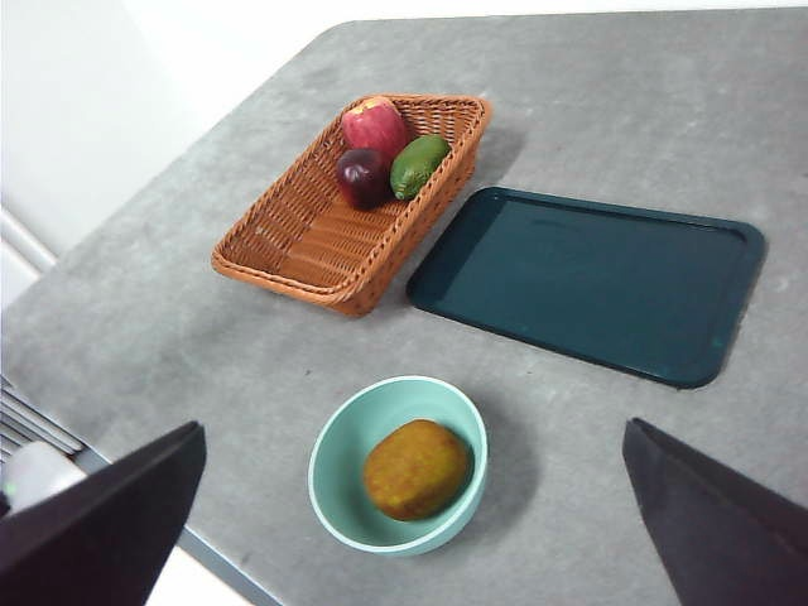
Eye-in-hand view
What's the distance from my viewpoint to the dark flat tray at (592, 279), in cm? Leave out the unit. 47.5
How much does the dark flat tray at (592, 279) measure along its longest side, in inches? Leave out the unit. 10.7
